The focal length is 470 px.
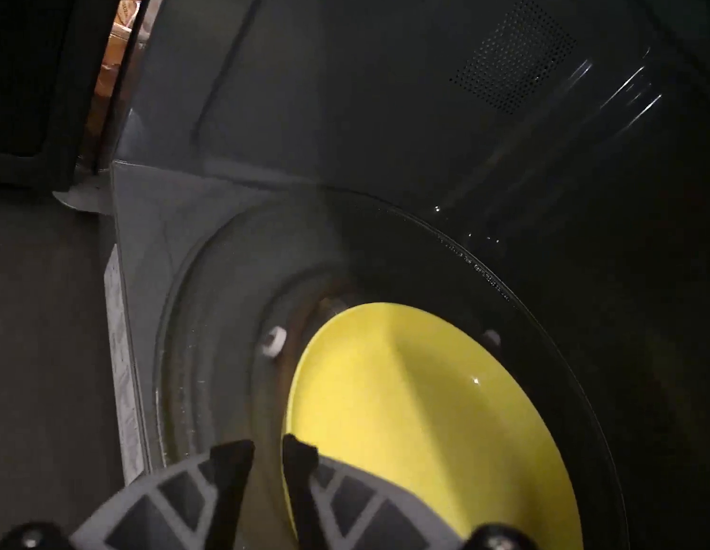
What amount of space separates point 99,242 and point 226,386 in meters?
0.130

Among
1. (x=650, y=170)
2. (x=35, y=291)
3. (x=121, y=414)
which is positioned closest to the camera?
(x=121, y=414)

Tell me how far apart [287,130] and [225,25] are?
77mm

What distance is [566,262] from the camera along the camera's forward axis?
396 millimetres

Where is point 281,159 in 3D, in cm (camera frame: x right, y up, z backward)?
(-4.6, 7.6, -30.0)

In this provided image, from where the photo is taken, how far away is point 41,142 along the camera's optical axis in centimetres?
21.9

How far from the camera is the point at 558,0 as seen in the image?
0.899ft

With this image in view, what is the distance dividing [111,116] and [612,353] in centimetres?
38.7

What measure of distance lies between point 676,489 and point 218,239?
1.167ft

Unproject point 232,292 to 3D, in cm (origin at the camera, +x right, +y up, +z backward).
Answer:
(-5.9, -0.7, -22.4)

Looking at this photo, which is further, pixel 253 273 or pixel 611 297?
pixel 611 297

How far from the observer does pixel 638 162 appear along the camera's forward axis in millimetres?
360

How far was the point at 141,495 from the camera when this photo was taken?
0.079 m

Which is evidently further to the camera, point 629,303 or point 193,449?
point 629,303

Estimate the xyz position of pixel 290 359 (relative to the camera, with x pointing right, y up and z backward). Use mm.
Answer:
(-30, -41, -223)

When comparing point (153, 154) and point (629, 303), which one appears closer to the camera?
point (153, 154)

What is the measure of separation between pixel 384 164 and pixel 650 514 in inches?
12.67

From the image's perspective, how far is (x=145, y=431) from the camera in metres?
0.167

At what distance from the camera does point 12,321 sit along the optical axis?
0.649 ft

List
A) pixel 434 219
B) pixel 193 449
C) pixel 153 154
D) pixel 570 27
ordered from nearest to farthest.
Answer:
pixel 193 449 < pixel 153 154 < pixel 570 27 < pixel 434 219

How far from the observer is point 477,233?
0.434m

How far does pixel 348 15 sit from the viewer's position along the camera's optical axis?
9.40 inches

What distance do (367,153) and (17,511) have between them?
0.291 m
